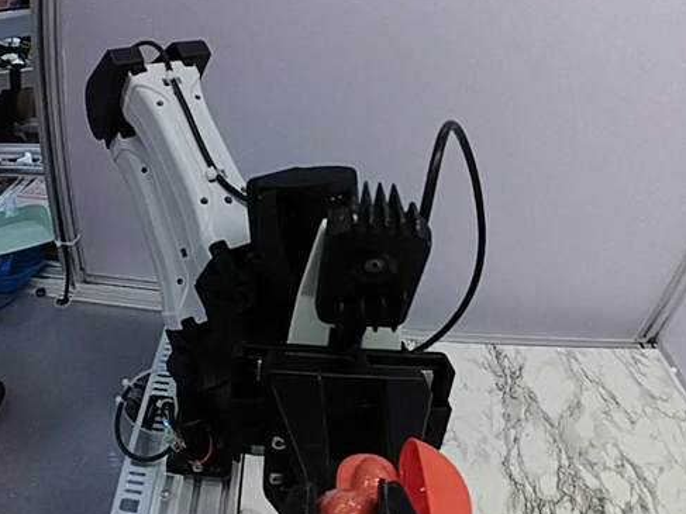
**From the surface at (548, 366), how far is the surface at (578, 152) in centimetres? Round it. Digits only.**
32

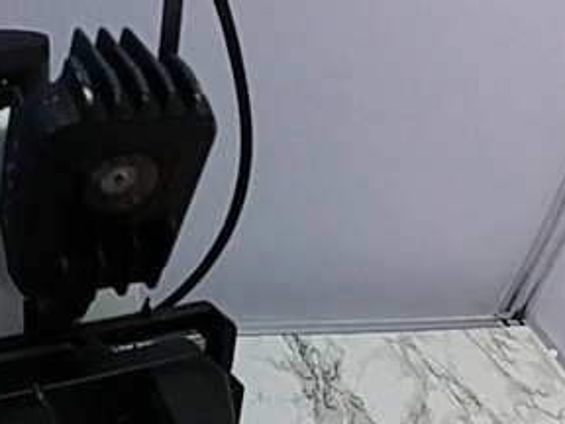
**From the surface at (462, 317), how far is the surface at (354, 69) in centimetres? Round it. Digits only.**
43

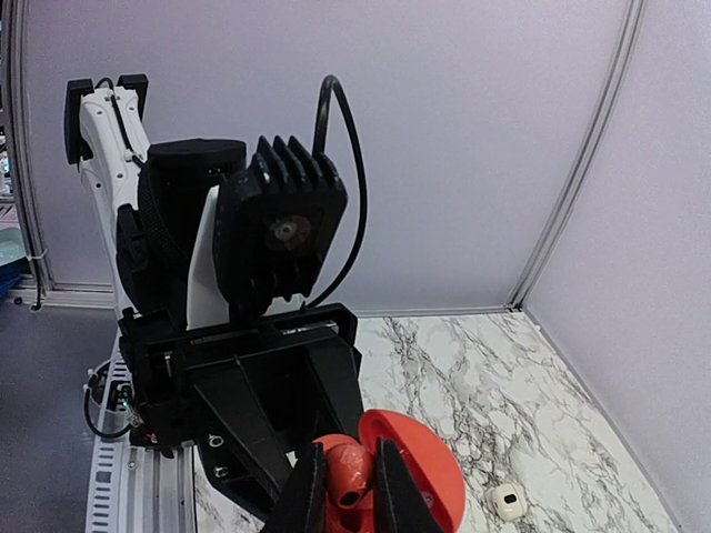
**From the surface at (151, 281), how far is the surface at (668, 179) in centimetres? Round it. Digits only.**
79

